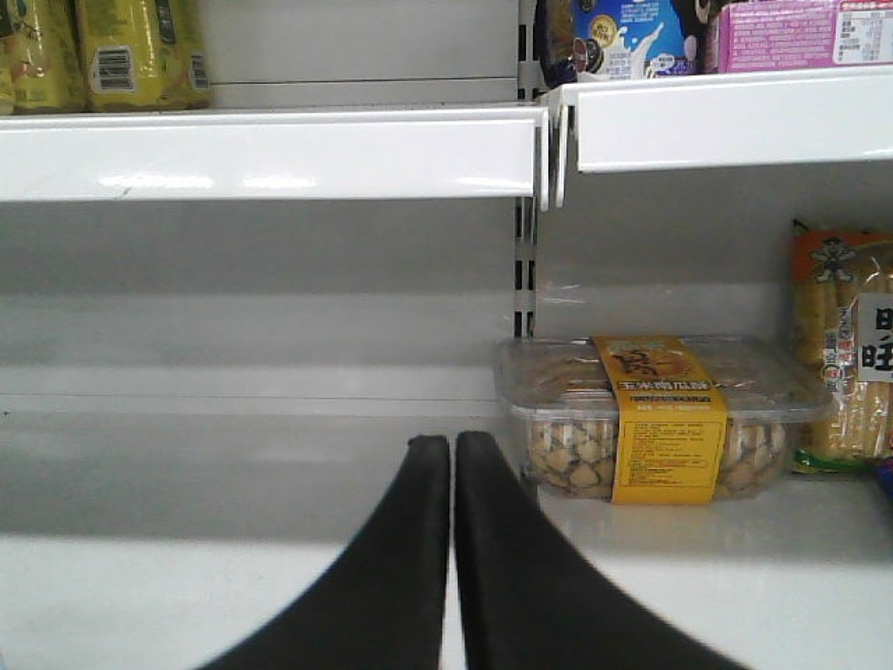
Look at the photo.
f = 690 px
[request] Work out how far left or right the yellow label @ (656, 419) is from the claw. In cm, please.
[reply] right by 15
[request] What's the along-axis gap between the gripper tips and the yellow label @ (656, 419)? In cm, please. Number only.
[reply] 32
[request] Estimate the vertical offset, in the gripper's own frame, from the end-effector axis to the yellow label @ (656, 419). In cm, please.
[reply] down by 17
